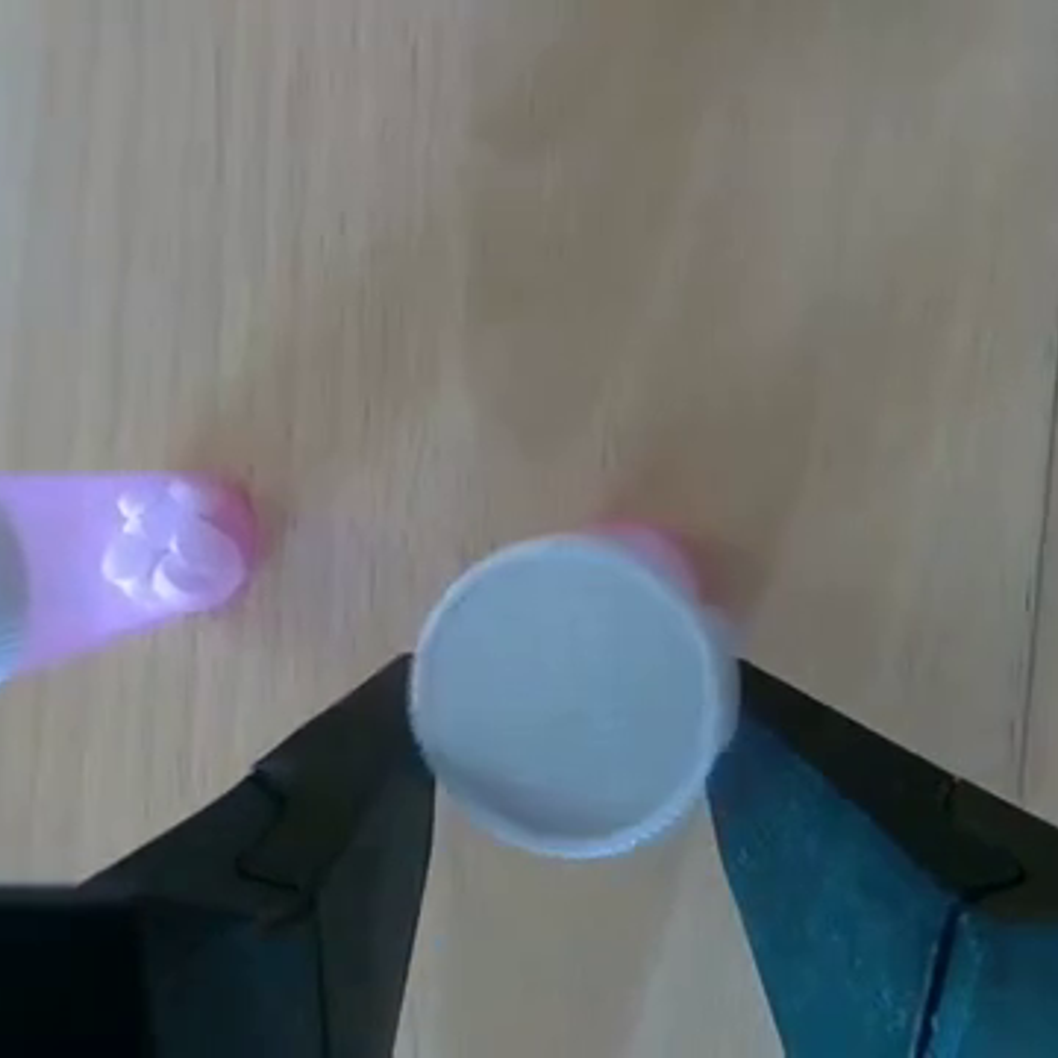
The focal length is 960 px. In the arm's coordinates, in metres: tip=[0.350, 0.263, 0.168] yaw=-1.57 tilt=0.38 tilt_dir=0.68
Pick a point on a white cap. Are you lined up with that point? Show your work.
White cap: pixel (565, 706)
Going straight down, the gripper lands at: (588, 703)
Gap right in the image ~ 0.002 m
Gap up in the image ~ 0.005 m
Image right, in the arm's axes = (cos(yaw), sin(yaw)) = (cos(-1.57), sin(-1.57)) = (0.001, -1.000)
Image up, in the arm's axes = (-sin(yaw), cos(yaw)) = (1.000, 0.001)
Move = gap right * image right + gap up * image up = 0.002 * (0.001, -1.000) + 0.005 * (1.000, 0.001) = (0.005, -0.002) m
New position = tip + move = (0.350, 0.263) + (0.005, -0.002) = (0.355, 0.261) m
Length of the move = sqrt(0.005**2 + (-0.002)**2) = 0.005 m
Lined up (within 0.02 m)? 0.005 < 0.02, so yes
